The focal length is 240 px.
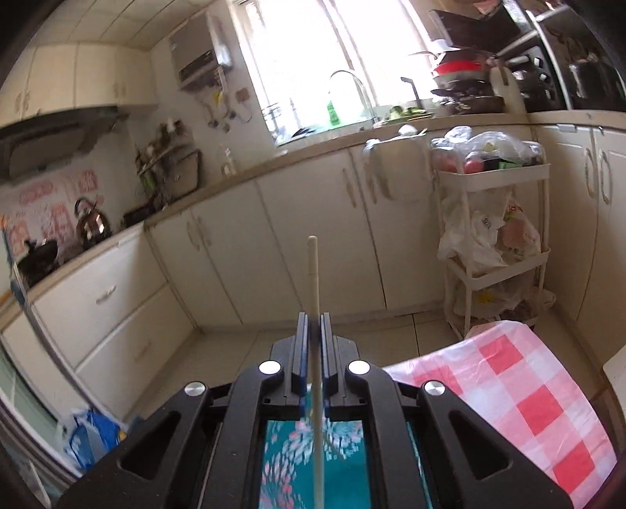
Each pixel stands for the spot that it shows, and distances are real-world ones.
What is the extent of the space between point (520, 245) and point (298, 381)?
2.839ft

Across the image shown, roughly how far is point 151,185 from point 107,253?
0.775m

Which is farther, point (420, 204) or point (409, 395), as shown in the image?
point (420, 204)

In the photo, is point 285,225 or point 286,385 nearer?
point 286,385

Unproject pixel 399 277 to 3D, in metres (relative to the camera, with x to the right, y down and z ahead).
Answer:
(0.338, 0.062, 0.918)

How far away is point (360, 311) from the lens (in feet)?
3.414

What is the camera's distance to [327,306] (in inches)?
41.84

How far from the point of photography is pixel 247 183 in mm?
883

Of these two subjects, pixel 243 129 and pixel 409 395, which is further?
pixel 243 129

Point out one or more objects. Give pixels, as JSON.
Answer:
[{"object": "bright window", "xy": [313, 59]}]

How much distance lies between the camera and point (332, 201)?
0.847 m

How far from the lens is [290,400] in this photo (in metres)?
0.066

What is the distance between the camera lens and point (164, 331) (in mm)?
1106

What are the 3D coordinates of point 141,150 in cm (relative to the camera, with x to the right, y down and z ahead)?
(-132.8, -85.1, 134.7)

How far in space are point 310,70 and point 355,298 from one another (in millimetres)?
1354

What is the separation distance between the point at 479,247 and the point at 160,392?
1.498 meters

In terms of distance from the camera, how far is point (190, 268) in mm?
1143

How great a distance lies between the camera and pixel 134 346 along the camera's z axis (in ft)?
2.928
